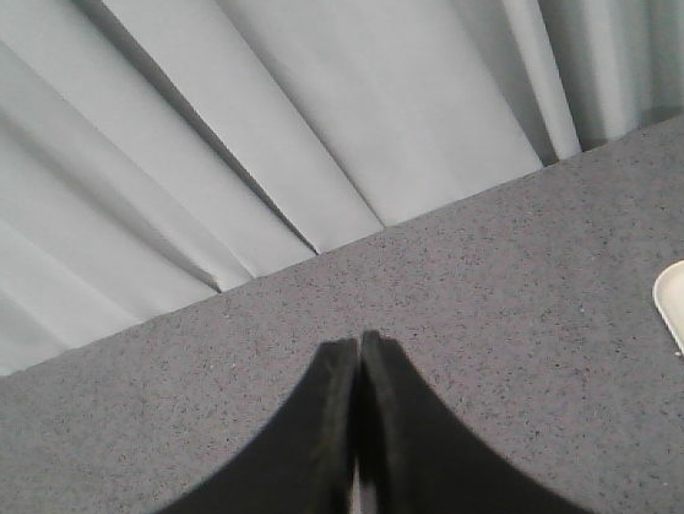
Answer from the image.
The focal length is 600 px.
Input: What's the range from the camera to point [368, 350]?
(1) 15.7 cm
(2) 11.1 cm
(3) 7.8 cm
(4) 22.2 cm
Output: 2
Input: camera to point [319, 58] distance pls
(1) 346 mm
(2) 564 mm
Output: 2
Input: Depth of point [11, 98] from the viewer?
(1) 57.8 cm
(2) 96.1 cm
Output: 1
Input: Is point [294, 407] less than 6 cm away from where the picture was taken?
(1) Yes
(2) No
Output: 2
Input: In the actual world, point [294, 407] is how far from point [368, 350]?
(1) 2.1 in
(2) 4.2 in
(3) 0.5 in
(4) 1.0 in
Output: 4
